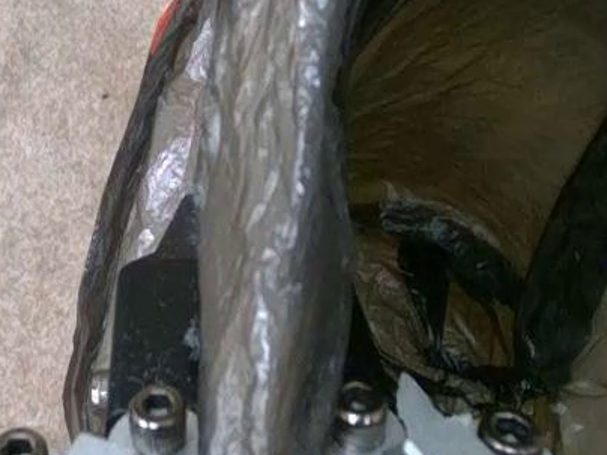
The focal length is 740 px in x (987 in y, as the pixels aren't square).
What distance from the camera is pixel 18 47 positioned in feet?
2.136

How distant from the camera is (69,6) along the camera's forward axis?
0.673 m

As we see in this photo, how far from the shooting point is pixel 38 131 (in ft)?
2.006

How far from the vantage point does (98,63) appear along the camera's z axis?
64.2 centimetres

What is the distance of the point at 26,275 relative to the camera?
1.812 ft

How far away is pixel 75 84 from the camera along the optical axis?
2.074ft

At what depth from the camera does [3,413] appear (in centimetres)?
50.2

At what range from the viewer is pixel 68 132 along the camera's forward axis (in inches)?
24.08

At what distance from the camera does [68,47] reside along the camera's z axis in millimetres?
651
